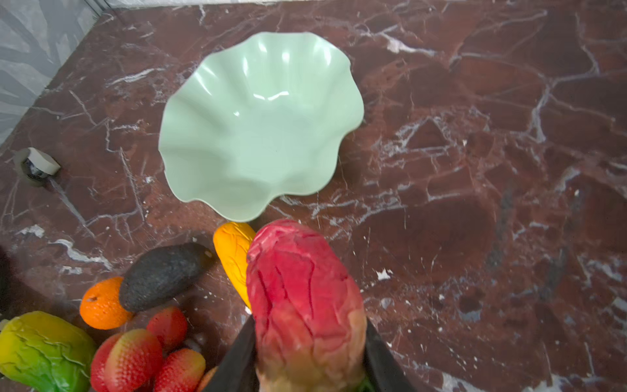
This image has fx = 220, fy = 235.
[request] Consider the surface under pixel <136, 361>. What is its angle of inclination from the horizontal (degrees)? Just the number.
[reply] 55
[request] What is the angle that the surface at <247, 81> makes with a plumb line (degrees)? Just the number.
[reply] 42
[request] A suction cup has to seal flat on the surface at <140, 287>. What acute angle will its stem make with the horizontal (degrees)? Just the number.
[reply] 74
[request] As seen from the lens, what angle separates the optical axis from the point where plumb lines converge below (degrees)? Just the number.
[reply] 23
